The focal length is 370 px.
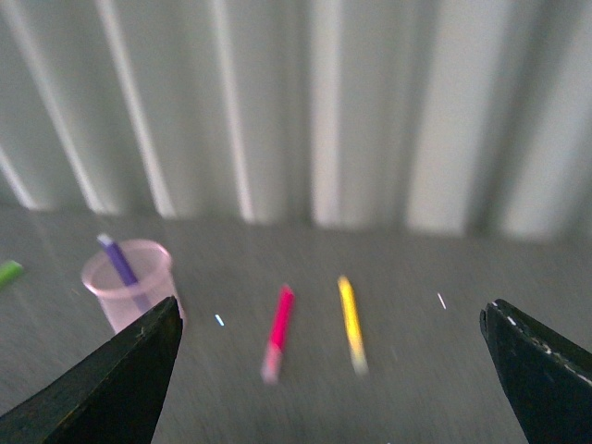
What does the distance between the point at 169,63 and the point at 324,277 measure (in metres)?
0.391

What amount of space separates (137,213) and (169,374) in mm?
699

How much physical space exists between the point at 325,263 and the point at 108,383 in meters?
0.499

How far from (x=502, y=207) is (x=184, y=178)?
1.792ft

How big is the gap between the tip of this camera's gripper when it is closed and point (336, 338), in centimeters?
35.8

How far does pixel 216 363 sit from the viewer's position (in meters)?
0.414

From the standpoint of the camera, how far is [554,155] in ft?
1.719

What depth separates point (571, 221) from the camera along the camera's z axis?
0.587m

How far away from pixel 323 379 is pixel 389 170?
1.146ft

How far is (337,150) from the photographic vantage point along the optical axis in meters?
0.548

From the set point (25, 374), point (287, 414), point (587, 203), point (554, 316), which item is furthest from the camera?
point (587, 203)

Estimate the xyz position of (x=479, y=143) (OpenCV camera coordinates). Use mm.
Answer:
(260, -117, 519)

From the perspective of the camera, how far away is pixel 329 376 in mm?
395

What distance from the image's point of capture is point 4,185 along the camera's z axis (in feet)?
2.424

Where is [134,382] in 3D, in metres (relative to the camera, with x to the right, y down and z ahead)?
(-0.034, 0.033, 0.077)

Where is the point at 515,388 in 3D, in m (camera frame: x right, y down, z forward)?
(0.052, 0.038, 0.086)

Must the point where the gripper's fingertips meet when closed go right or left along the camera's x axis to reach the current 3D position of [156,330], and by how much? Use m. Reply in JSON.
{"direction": "left", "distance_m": 0.040}

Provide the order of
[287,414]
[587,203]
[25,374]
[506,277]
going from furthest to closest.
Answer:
[587,203] → [506,277] → [25,374] → [287,414]

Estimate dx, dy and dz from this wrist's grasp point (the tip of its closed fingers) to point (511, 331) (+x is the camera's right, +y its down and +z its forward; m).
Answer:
(0.043, 0.002, -0.014)

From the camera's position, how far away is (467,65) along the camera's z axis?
469 mm

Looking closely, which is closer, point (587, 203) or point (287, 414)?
point (287, 414)

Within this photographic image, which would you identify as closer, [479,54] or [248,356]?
[248,356]

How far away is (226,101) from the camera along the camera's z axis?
0.554m

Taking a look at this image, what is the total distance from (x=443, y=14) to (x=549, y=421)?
49.8cm

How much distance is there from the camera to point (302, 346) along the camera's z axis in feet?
1.410

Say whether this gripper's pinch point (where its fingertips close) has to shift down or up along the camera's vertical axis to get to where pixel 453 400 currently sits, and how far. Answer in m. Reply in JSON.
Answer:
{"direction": "down", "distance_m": 0.153}
